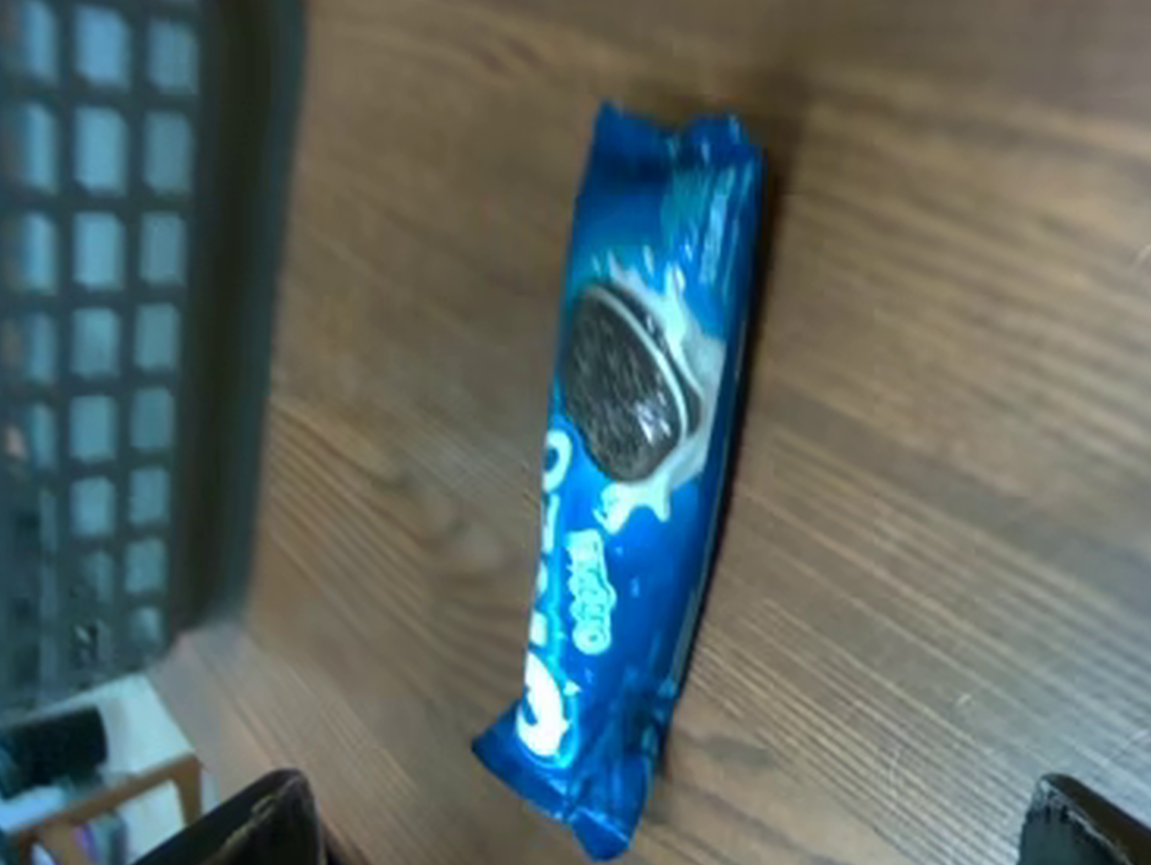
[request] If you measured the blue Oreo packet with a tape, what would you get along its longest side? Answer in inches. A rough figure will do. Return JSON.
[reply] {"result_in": 7}
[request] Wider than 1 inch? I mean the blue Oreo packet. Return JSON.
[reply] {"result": true}
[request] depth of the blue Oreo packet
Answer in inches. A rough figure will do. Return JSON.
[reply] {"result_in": 10}
